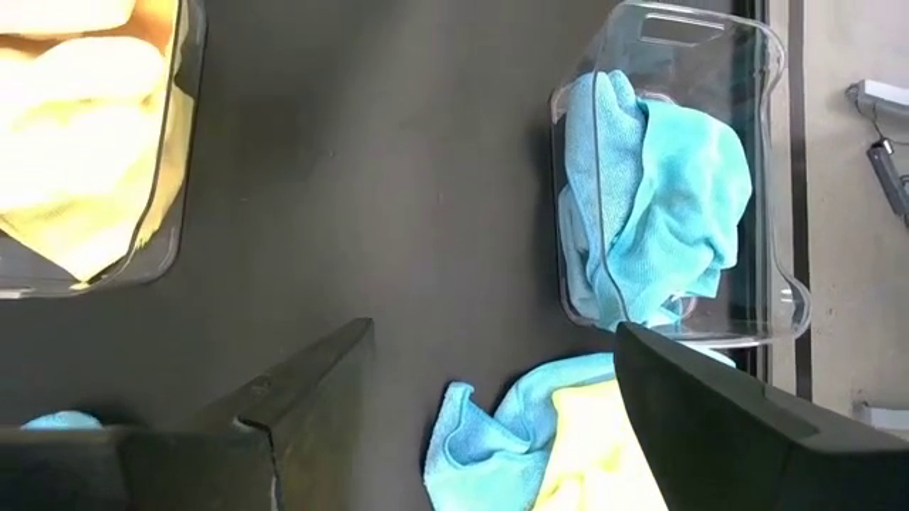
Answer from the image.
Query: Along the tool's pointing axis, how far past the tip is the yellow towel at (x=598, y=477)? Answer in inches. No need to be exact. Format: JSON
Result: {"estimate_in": 7}
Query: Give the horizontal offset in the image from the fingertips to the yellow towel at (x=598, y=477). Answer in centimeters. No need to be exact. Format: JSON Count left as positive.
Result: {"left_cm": -10}
